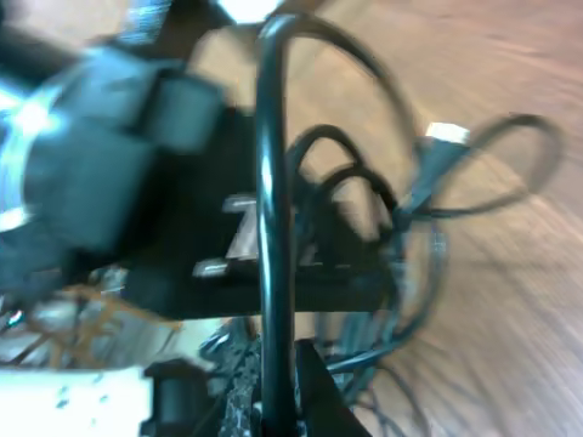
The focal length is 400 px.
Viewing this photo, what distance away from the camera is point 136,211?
93 millimetres

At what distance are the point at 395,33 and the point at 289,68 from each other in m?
0.23

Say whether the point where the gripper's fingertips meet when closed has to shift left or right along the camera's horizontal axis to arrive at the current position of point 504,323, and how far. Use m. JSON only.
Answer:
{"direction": "right", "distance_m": 0.188}

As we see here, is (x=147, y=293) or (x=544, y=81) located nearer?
(x=147, y=293)

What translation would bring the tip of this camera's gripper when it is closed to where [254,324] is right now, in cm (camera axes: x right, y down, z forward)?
(-5.0, 11.0, 44.3)

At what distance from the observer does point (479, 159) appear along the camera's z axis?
0.43 m

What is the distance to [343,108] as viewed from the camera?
63.7cm

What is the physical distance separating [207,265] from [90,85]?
0.06 meters

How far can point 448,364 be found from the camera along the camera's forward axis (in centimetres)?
35.9

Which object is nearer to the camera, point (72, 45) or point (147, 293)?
point (147, 293)

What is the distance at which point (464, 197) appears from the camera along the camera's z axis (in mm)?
425

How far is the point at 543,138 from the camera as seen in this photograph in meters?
0.40

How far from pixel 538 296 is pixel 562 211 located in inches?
3.27

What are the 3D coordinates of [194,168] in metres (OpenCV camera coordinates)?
(-0.025, -0.013, 0.103)

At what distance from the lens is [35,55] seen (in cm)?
10.9

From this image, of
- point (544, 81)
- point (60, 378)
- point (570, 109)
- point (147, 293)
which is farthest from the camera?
point (544, 81)

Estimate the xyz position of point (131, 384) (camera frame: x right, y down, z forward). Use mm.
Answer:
(-133, 139, 328)

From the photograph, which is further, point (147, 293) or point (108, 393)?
point (108, 393)

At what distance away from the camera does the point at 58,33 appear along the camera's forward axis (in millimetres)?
624

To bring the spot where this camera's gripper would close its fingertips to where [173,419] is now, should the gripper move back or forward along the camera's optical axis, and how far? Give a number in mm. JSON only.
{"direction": "forward", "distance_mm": 229}

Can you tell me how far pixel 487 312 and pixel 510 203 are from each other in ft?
0.37

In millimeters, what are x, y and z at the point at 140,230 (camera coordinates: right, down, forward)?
(-38, 3, 100)

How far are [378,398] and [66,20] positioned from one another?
0.71 meters

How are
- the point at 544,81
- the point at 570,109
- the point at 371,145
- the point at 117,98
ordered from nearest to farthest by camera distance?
the point at 117,98 → the point at 570,109 → the point at 544,81 → the point at 371,145

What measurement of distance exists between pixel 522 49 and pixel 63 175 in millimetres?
536

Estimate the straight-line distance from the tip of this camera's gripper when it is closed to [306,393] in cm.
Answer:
2.8

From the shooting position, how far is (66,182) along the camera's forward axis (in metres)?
0.08
